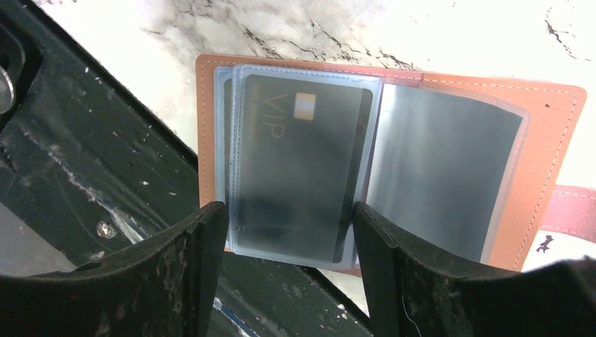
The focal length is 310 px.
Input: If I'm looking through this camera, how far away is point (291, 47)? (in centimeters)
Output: 13.6
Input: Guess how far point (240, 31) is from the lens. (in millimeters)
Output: 138
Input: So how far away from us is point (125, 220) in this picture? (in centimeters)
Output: 18.7
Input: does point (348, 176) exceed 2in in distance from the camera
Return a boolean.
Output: true
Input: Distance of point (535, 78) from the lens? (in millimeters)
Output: 119
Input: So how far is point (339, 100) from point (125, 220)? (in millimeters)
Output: 151
